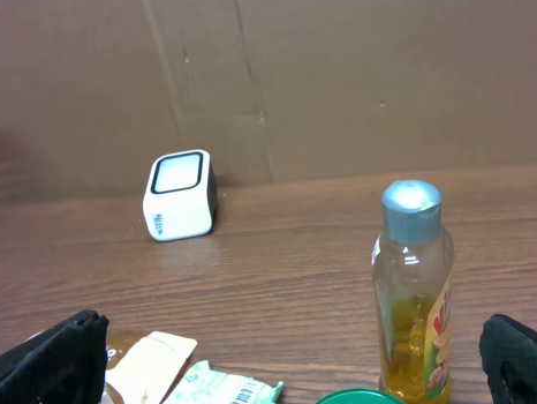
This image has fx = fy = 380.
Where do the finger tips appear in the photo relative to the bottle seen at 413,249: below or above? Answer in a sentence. The finger tips appear below the bottle seen at 413,249 in the photo.
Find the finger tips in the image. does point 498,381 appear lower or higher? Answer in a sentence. Point 498,381 is lower in the image.
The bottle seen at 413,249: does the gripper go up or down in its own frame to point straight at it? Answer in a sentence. In the tool frame, the vertical direction toward the bottle seen at 413,249 is down.
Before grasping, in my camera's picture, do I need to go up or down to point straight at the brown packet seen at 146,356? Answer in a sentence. From the wrist cam's viewpoint, getting the tool on the brown packet seen at 146,356 means going down.
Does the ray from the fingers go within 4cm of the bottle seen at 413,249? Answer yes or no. No
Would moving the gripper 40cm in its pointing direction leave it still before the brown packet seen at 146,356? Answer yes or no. No
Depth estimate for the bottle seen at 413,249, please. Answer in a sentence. In this image, the depth of the bottle seen at 413,249 is roughly 19.8cm.
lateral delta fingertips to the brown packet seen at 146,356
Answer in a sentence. Measured sideways from the fingers, the position of the brown packet seen at 146,356 is 13.1cm left.
